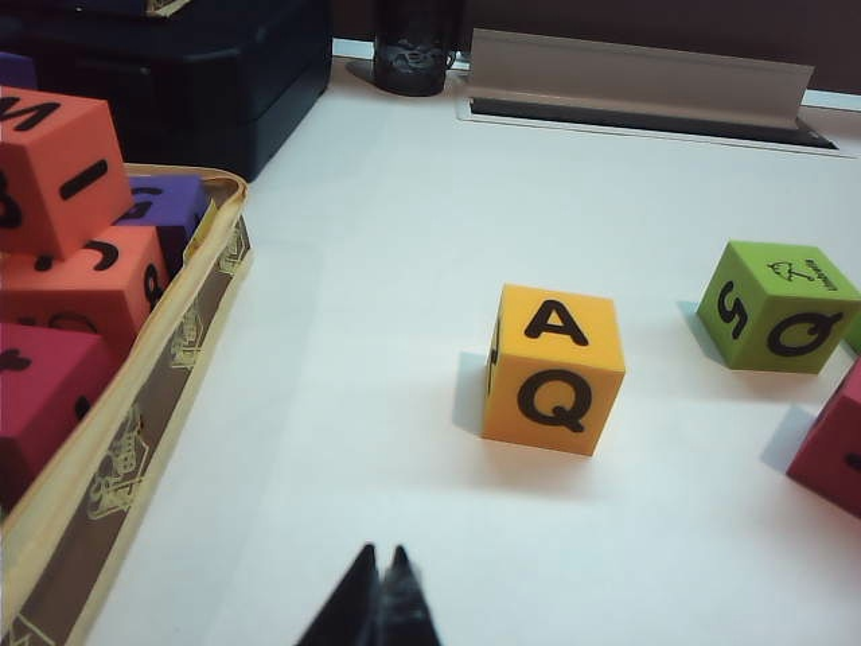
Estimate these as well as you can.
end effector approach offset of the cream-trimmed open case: 10.9 cm
